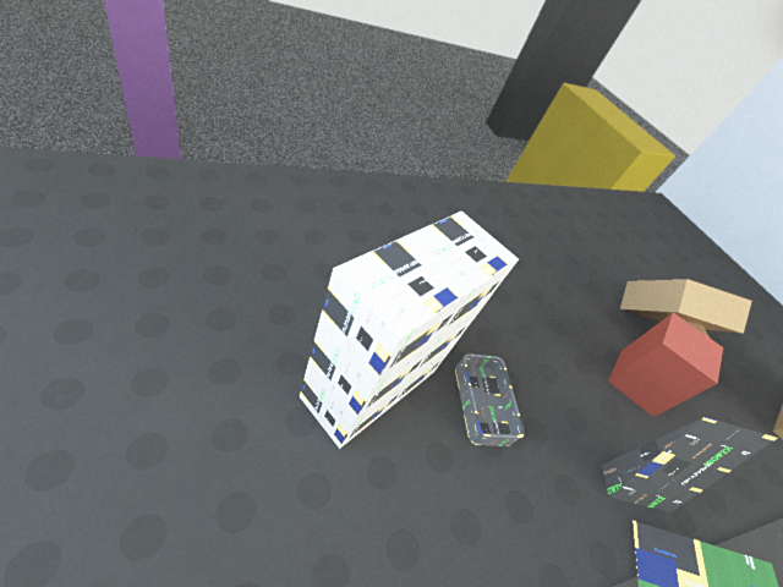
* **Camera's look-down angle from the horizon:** 46°
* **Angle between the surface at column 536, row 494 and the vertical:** 90°
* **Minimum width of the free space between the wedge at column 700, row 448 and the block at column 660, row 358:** 79 mm
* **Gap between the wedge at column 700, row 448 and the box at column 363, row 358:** 194 mm
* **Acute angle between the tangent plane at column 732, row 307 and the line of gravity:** 49°
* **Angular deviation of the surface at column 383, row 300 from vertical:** 90°
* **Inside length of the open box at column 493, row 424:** 83 mm
